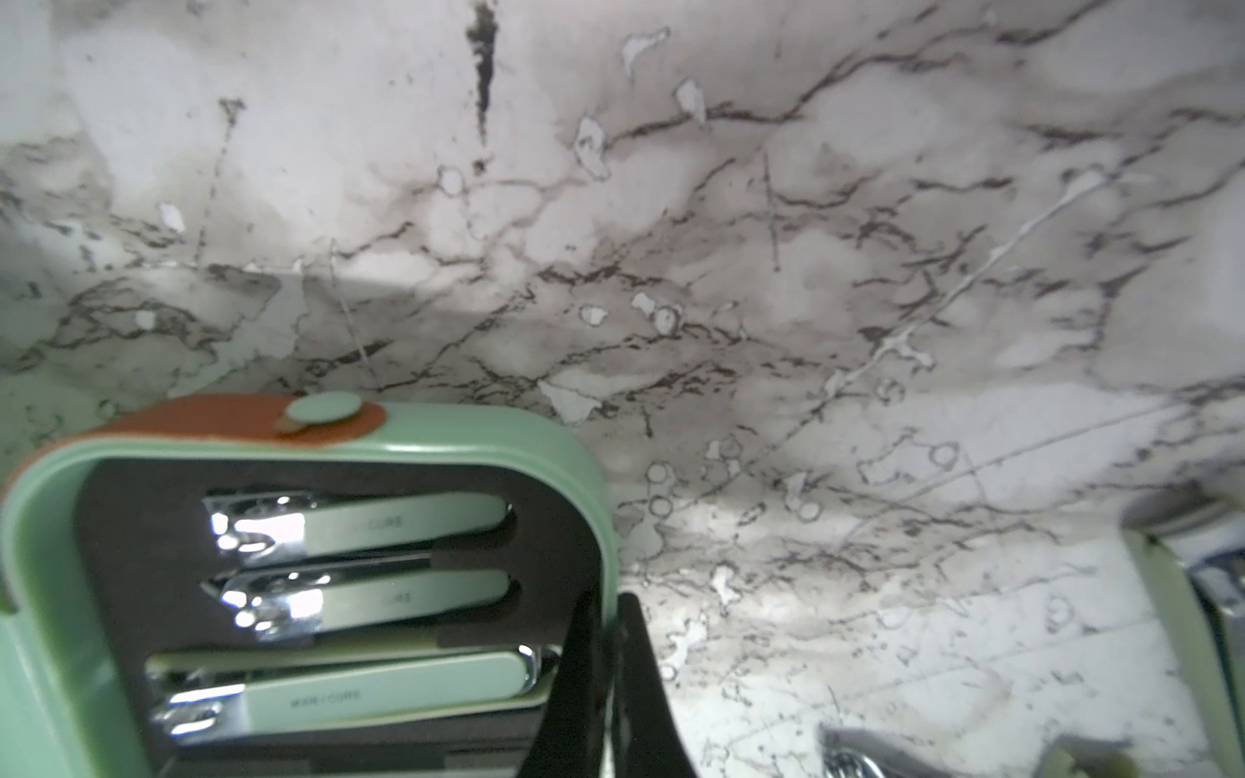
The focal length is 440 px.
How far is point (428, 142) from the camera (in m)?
0.082
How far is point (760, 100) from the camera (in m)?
0.076
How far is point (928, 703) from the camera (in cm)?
11.2
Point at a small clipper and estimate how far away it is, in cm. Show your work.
Location: (274, 528)
Edge pixels: (213, 532), (508, 512)
Size in pixels = sqrt((508 - 213)**2 + (532 - 512)**2) = 296 px
True size ~ 5.1 cm
Depth = focal length * true size / size in pixels = 440 * 5.1 / 296 = 7.6 cm
